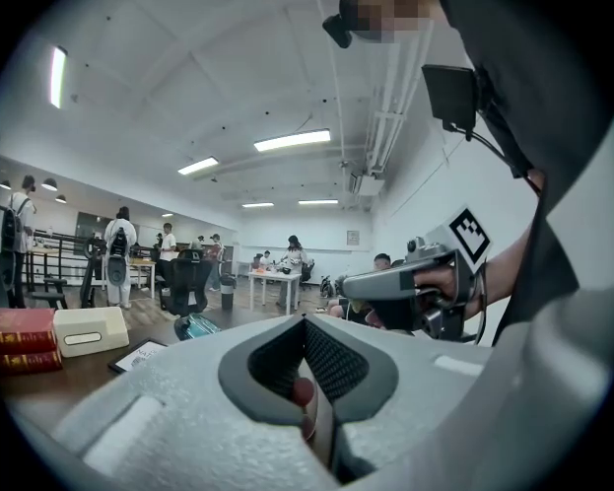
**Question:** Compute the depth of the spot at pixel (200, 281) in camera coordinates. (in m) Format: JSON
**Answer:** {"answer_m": 1.51}

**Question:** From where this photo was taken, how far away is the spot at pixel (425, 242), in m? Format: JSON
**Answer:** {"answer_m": 0.18}

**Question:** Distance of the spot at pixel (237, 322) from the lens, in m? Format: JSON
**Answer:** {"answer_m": 0.68}

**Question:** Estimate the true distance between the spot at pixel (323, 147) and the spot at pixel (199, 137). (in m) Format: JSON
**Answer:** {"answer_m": 2.98}

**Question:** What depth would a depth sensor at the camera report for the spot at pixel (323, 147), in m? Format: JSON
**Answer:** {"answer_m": 3.09}

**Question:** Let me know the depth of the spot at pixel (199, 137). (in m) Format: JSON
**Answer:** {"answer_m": 2.57}

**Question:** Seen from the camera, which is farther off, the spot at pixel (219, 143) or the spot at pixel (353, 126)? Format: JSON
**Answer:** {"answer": "spot at pixel (219, 143)"}

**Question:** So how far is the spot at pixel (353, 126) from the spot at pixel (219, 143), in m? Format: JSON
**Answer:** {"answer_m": 3.09}

